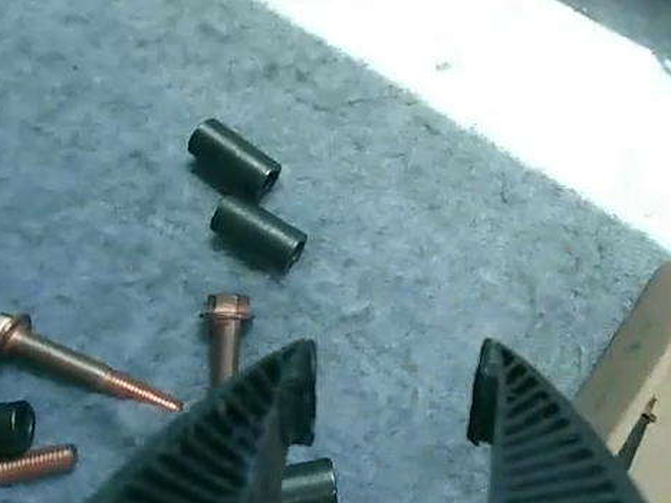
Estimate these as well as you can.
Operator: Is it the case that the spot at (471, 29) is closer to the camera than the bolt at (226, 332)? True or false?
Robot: False.
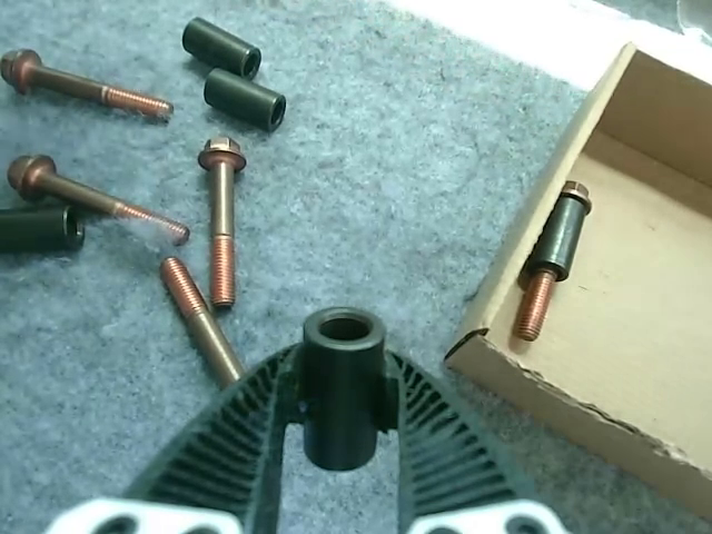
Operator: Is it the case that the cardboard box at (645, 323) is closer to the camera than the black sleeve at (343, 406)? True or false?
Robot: False.
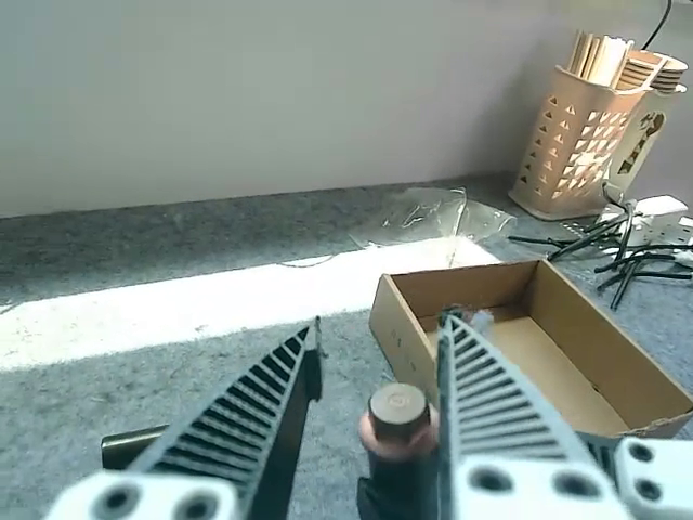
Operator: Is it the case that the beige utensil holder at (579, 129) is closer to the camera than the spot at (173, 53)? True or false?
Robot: False.
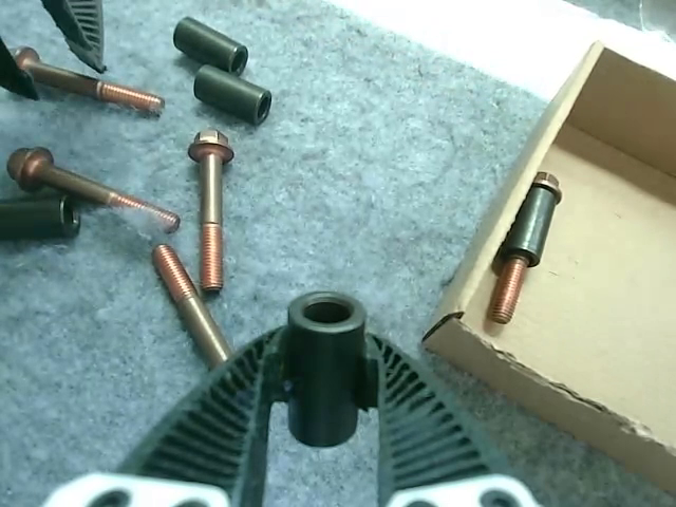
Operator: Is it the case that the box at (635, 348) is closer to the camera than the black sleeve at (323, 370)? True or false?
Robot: False.
